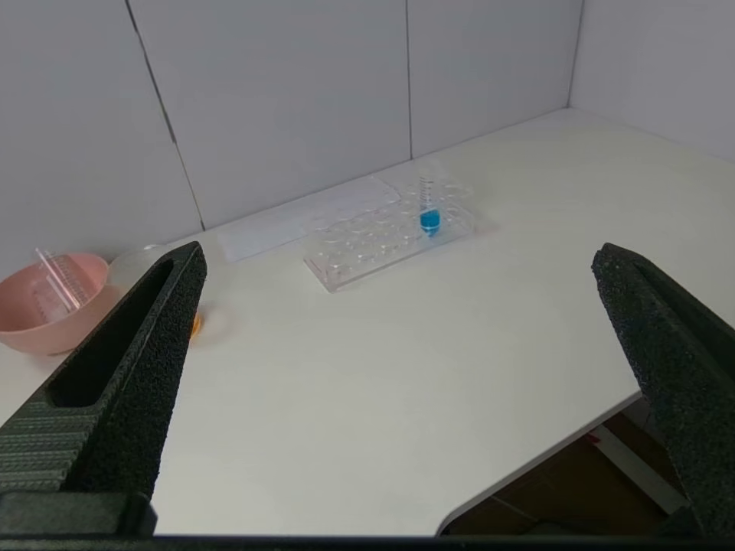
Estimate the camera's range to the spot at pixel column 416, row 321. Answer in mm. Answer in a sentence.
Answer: The spot at pixel column 416, row 321 has a depth from the camera of 598 mm.
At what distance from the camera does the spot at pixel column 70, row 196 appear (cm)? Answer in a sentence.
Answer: The spot at pixel column 70, row 196 sits 66.5 cm from the camera.
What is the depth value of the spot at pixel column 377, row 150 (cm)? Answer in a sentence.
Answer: From the viewpoint of this photo, the spot at pixel column 377, row 150 is 87.0 cm away.
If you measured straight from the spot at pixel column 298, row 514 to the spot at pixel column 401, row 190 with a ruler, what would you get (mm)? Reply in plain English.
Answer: Straight-line distance, the spot at pixel column 298, row 514 to the spot at pixel column 401, row 190: 539 mm.
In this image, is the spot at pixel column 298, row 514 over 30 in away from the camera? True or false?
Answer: False.
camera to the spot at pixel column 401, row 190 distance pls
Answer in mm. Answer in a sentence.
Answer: The spot at pixel column 401, row 190 sits 823 mm from the camera.
